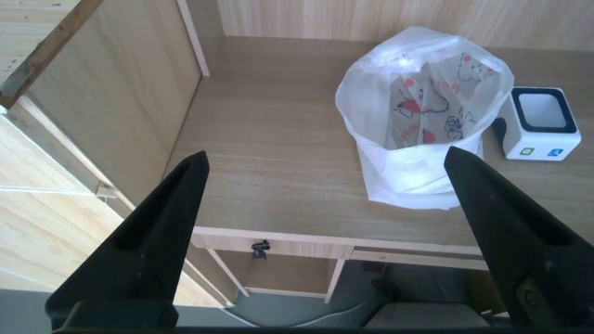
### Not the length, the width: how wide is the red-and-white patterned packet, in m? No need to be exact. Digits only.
0.24

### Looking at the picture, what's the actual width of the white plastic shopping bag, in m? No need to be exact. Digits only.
0.24

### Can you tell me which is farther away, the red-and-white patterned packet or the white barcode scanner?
red-and-white patterned packet

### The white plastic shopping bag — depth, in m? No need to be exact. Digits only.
0.39

